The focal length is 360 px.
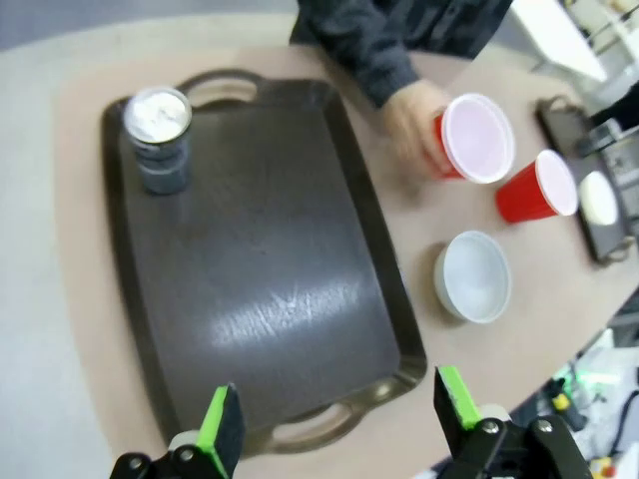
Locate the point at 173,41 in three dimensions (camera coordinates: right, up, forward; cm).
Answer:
(-51.5, 76.8, 113.2)

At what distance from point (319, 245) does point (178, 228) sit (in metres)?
0.15

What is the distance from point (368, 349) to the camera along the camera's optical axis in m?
0.38

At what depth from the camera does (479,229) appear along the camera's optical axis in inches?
18.05

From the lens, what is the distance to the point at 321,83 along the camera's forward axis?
418 millimetres

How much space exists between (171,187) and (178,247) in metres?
0.06

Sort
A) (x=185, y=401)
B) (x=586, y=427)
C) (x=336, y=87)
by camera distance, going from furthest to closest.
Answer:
(x=586, y=427) → (x=336, y=87) → (x=185, y=401)

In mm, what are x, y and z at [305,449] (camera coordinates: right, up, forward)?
(-7, -205, 329)

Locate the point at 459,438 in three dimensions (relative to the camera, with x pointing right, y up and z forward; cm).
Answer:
(4.5, -5.8, 9.2)

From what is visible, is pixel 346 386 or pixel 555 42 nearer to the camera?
pixel 346 386

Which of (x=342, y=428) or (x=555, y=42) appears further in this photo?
(x=555, y=42)

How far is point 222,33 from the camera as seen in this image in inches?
47.93

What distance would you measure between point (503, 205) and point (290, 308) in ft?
1.09

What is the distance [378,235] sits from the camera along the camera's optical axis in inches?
15.34

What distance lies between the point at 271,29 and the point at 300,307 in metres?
1.36

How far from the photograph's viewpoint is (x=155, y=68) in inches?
14.39

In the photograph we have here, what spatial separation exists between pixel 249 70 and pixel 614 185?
2.633 ft

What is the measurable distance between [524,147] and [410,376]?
0.44 m

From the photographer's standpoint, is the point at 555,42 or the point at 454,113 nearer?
the point at 454,113

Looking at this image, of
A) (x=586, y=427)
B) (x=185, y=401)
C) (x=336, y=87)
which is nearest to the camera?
(x=185, y=401)

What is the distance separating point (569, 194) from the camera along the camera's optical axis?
14.67 inches

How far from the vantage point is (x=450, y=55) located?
53.2 cm

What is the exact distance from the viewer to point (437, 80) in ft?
1.64
